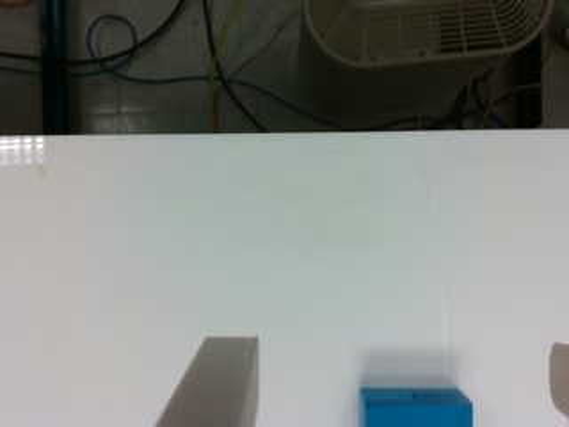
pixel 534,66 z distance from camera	1312 mm
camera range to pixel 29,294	383 mm
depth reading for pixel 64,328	384 mm
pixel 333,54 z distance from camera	868 mm
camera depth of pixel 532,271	388 mm
